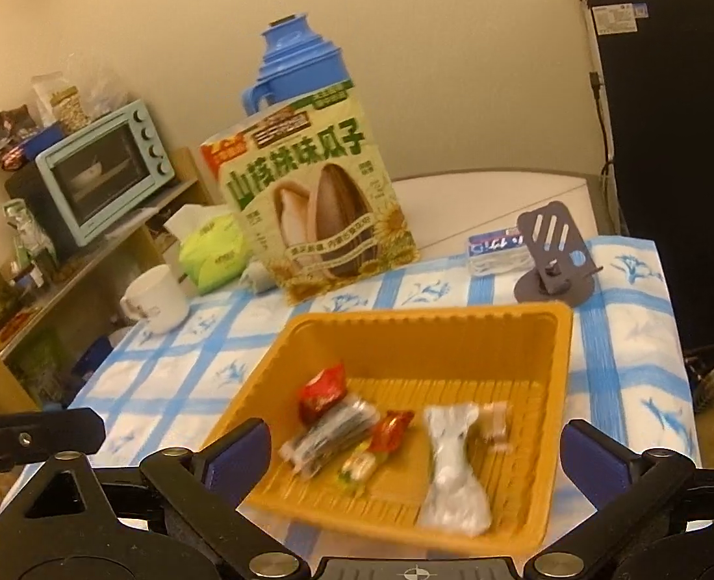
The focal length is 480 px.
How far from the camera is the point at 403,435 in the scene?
39.4 centimetres

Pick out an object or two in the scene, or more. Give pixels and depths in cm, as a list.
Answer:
- tray (557, 379): 30.4 cm

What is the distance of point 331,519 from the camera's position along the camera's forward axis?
0.905ft

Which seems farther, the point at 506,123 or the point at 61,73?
the point at 61,73

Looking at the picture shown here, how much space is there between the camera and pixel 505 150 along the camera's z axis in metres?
1.155

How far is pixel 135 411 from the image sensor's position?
1.890ft

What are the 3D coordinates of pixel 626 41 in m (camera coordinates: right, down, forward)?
(0.440, -0.430, 0.652)

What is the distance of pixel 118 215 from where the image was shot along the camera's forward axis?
1315 mm

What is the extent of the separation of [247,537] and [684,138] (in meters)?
0.920

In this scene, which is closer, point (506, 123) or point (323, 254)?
point (323, 254)

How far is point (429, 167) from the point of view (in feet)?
4.076

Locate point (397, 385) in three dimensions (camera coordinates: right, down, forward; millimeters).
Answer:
(38, 90, 451)

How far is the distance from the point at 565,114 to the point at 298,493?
1.055 meters

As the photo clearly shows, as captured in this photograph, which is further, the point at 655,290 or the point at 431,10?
the point at 431,10

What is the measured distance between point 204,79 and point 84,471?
1.447 metres

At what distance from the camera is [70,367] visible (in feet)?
4.424

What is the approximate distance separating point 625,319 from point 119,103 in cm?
153.8

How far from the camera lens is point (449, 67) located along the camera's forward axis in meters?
1.079
